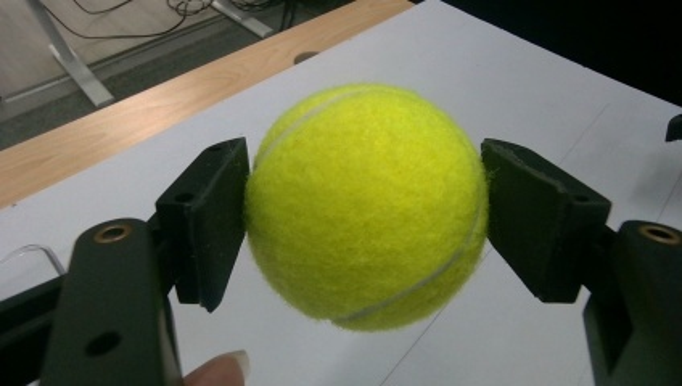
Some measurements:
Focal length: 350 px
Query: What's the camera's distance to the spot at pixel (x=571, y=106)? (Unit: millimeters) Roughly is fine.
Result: 414 mm.
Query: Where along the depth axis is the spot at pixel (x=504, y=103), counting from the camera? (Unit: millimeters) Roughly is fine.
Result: 407 mm.
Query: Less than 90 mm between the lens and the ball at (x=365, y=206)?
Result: Yes.
